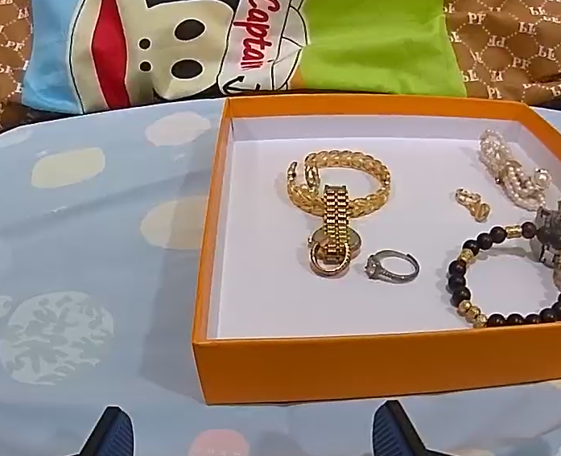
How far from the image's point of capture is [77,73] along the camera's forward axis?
1.316ft

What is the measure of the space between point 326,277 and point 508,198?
0.130m

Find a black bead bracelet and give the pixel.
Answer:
[516,284]

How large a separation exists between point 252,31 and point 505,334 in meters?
0.361

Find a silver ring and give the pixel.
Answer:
(391, 265)

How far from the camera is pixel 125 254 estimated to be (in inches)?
8.95

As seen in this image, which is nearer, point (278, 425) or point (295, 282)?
point (278, 425)

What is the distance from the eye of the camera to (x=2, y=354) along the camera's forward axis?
0.579ft

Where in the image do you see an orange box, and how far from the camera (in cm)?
[443,368], 15.2 cm

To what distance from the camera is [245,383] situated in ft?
0.498

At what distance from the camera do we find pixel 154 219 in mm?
251

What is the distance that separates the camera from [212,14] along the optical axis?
1.335 ft

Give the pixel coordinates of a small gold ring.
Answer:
(472, 201)

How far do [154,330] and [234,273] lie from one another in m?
0.044

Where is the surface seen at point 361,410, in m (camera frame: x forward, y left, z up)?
(0.156, -0.028, -0.060)

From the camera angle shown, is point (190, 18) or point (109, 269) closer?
point (109, 269)

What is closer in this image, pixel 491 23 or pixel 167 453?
pixel 167 453

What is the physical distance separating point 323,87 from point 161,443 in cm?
33.2

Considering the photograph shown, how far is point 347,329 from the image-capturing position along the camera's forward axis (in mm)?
188

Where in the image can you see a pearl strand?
[512,167]

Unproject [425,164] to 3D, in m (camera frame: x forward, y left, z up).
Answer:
(0.294, -0.089, 0.040)

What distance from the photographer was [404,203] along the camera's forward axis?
0.260 m

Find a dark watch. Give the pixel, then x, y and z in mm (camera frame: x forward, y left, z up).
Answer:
(560, 232), at (220, -140, 1)
